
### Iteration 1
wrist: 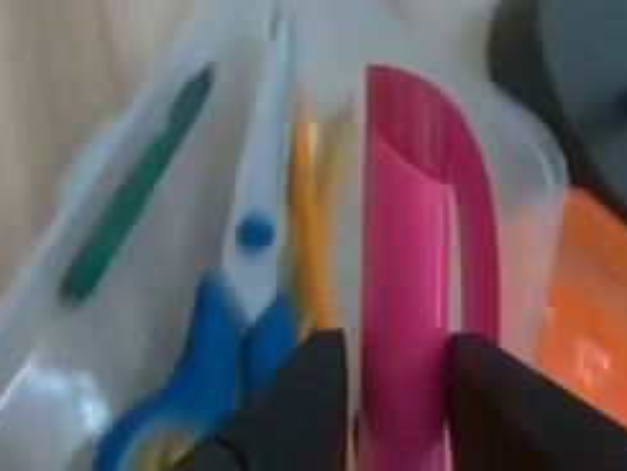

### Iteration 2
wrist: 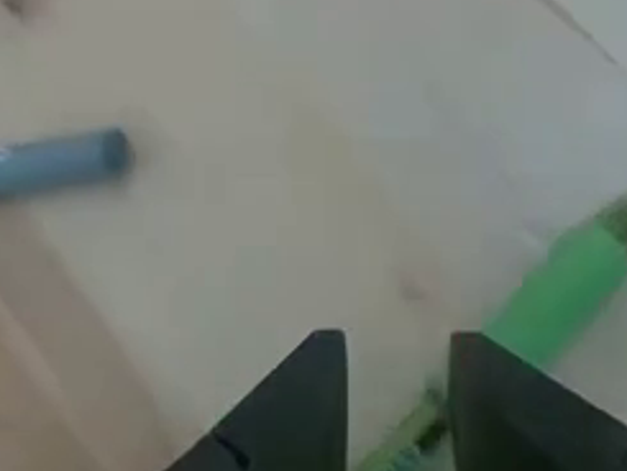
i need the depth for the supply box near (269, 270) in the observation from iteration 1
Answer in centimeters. 22.1 cm
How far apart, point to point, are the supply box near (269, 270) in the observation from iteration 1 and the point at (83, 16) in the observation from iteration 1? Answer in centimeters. 9.6 cm
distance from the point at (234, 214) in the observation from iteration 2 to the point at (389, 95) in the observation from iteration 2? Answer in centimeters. 3.3 cm
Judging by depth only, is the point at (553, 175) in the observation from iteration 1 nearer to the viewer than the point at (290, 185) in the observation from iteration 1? Nope
